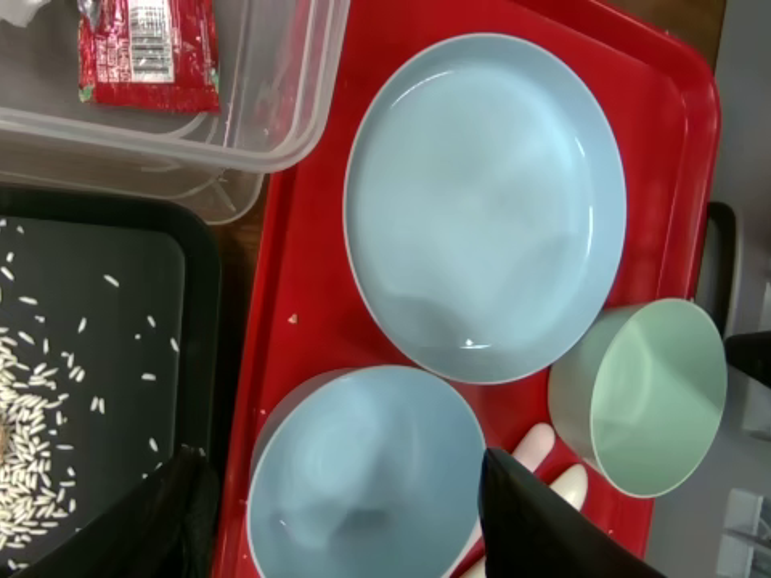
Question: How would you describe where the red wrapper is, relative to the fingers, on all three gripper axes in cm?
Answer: left by 8, then up by 7, then forward by 16

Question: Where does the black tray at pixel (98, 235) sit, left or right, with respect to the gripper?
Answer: left

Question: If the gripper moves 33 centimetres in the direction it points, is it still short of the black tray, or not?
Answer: no

